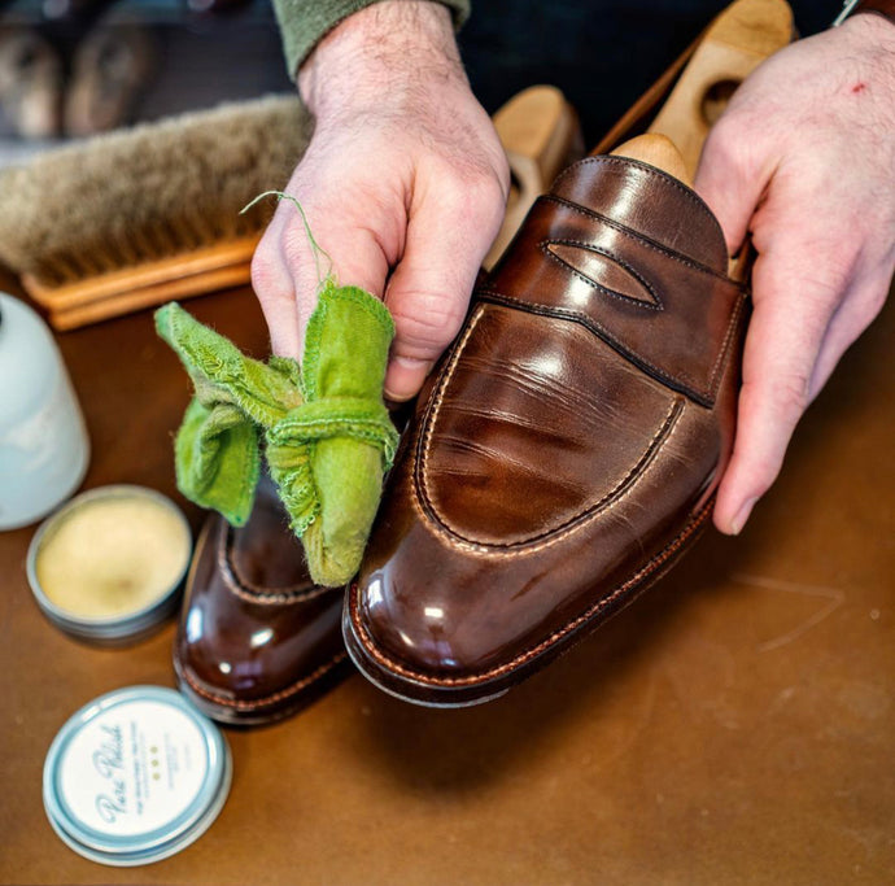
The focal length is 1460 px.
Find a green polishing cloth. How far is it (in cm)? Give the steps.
Position in the image: (293, 426)
Opposite edges: (174, 304), (345, 581)
Apparent span = √((345 − 174)² + (581 − 304)²) = 326 px
True span ≈ 12.0 cm
Depth = focal length × true span / apparent span = 1460 × 12.0 / 326 = 53.7 cm
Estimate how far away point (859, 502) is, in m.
0.78
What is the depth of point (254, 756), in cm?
70.0
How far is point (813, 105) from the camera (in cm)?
65.8
